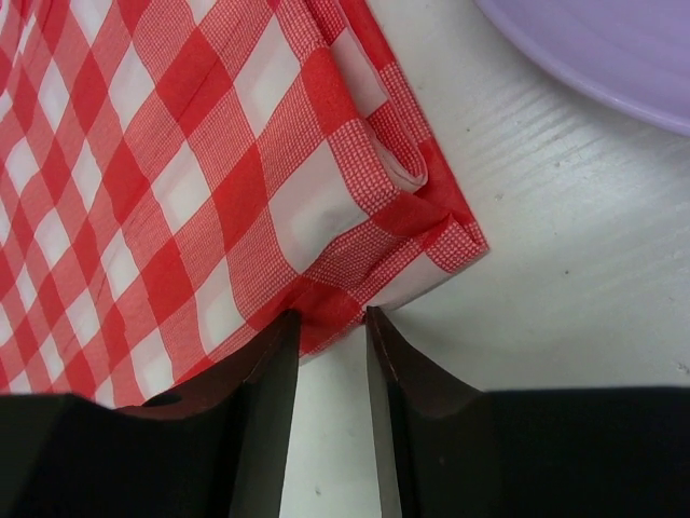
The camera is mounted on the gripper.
i need the depth for the point at (480, 222)
Answer in centimetres.
=> 13.2 centimetres
Need depth of the point at (278, 273) from the camera. Answer in centimetres.
=> 14.2 centimetres
the depth at the point at (271, 459) in centimetres?
=> 9.3 centimetres
Which one is closer up, the point at (674, 271) or the point at (207, 75)?
=> The point at (674, 271)
Let me know the depth of the point at (668, 135). Answer in centimetres.
=> 10.5 centimetres
How far into the scene is the point at (613, 56), counting from the camera in centimetres?
=> 9.6 centimetres
